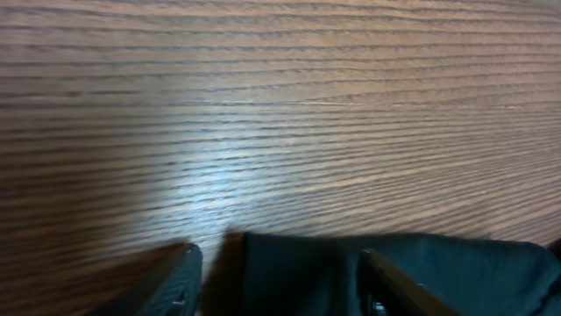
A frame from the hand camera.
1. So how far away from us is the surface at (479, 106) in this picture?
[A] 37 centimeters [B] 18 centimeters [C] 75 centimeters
B
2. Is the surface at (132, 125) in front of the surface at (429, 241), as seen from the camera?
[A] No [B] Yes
B
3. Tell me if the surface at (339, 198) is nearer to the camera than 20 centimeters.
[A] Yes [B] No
A
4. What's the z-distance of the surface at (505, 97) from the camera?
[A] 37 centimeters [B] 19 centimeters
B
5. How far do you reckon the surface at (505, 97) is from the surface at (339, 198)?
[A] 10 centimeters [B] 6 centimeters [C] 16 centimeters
C
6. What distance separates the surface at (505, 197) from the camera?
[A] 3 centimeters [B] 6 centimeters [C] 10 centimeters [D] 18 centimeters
D
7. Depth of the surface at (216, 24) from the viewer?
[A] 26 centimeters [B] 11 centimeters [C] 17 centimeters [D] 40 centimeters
B
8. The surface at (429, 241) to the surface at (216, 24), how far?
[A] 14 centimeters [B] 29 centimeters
A
